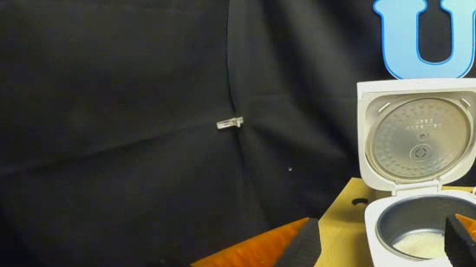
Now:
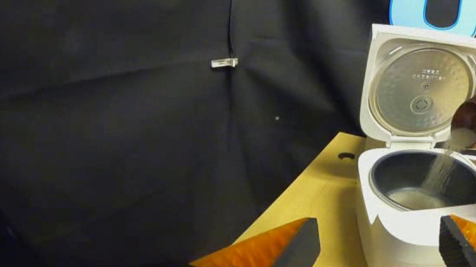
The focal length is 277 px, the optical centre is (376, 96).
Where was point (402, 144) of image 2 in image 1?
[408, 191]
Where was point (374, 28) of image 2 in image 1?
[360, 87]
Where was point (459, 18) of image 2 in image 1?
[453, 50]
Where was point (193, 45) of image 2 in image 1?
[197, 109]
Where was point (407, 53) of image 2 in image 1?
[396, 107]
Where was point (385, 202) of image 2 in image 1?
[391, 252]
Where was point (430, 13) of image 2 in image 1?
[424, 49]
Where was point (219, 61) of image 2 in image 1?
[225, 122]
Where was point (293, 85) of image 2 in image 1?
[300, 135]
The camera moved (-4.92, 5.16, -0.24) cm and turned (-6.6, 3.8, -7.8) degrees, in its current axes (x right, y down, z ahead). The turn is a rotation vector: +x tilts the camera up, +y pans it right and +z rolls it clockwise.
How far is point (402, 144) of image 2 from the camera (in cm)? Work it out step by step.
Match in image 1: (408, 191)
Lens distortion: too large to triangulate
Depth by eye ≈ 56.8 cm
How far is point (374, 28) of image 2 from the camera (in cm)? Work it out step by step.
Match in image 1: (360, 87)
Lens distortion: too large to triangulate
Depth by eye ≈ 45.2 cm
